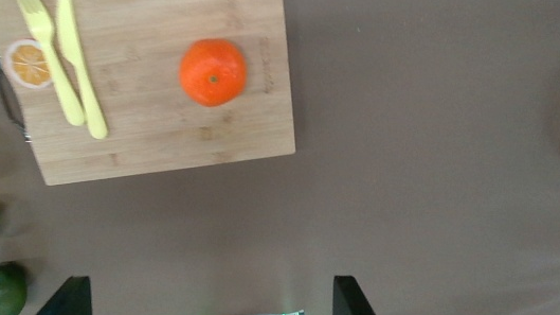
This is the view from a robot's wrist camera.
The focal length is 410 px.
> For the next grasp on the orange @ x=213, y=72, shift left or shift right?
left
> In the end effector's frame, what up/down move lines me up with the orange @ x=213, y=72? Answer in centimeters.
up: 9.8 cm
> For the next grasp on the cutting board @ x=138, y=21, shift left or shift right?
left
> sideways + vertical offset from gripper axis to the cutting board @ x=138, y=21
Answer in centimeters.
left: 10.4 cm / up: 15.7 cm
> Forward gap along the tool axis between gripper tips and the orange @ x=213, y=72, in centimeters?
27.2 cm
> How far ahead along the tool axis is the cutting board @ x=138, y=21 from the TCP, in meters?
0.310 m
